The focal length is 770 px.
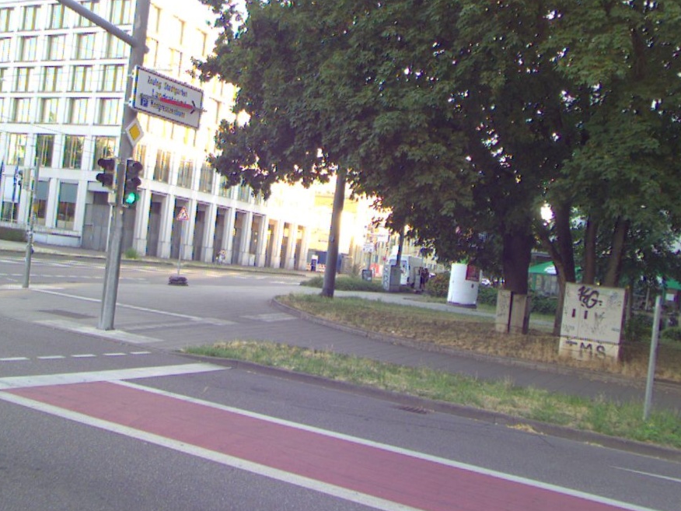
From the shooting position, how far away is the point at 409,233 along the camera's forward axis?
19736 millimetres

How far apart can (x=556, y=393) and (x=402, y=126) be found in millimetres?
5169

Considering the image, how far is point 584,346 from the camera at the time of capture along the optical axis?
16.5m

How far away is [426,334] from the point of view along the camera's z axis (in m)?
18.7

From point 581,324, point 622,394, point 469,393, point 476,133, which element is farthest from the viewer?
point 476,133

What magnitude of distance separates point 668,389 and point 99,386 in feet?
35.4

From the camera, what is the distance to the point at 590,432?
9891 mm

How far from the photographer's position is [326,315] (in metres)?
20.8

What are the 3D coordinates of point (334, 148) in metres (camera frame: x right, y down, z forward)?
(-0.18, -2.23, 16.84)

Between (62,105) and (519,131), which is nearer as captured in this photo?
(519,131)

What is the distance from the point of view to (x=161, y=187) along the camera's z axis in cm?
7218

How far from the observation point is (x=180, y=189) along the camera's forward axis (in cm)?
7496

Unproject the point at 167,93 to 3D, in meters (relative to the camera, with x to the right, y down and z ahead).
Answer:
(-3.34, -3.00, 14.50)

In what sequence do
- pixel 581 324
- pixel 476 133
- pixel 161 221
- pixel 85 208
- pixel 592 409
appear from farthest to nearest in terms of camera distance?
pixel 161 221, pixel 85 208, pixel 476 133, pixel 581 324, pixel 592 409

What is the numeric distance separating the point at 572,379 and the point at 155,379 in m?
8.73

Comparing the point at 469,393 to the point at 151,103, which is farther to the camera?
the point at 151,103

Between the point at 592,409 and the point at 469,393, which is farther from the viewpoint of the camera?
the point at 592,409

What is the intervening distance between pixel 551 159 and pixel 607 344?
12.7ft

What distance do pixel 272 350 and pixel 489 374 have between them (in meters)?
3.97

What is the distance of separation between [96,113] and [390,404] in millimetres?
63775

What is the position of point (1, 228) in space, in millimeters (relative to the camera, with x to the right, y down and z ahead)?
(-28348, -2204, 61144)

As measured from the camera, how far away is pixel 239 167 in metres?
19.2

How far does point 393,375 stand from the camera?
12784 mm
